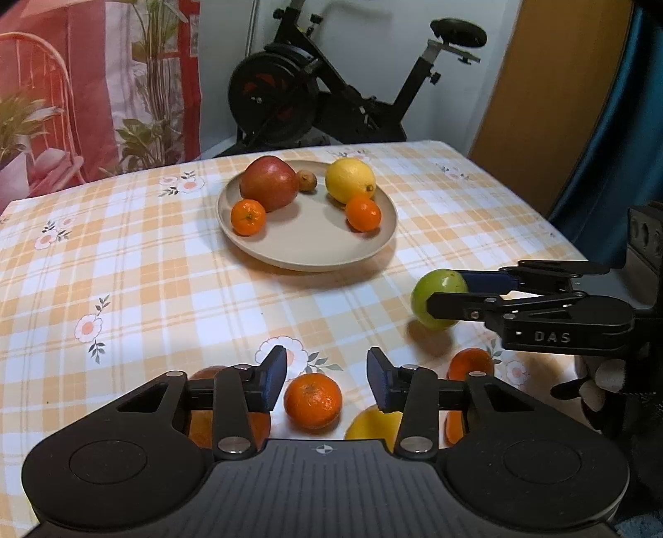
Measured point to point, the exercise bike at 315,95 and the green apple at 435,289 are 121.7 cm apart.
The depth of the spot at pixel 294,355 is 23.6 cm.
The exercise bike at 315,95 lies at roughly 114.1 cm from the camera.
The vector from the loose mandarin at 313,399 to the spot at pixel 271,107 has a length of 136.4 cm.
